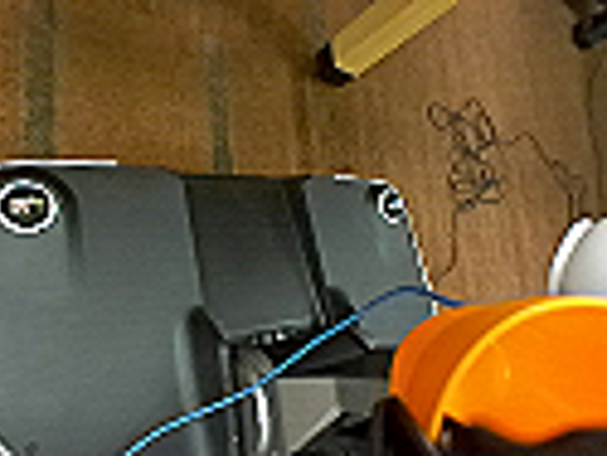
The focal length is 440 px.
Input: How do the point at x=570, y=75 and the orange bowl @ x=556, y=371 compare, which is closer to the camera?
Output: orange bowl @ x=556, y=371
Input: Judge whether the yellowish leg @ x=386, y=36 lies more than 4 ft away from the camera. Reply YES or NO.
Output: NO.
Input: Quick one: depth of the point at x=429, y=196, in feet? Just the number.
Output: 4.2
Input: Can you see whether the point at x=488, y=147 or the point at x=551, y=75 is farther from the camera?
Output: point at x=551, y=75
Input: So how far is the yellowish leg @ x=386, y=36 from the orange bowl @ x=556, y=371, in feet? Just the number.
Output: 3.1
Input: Okay, the point at x=575, y=133 versus the point at x=31, y=206: which one's closer to the camera?
Output: point at x=31, y=206
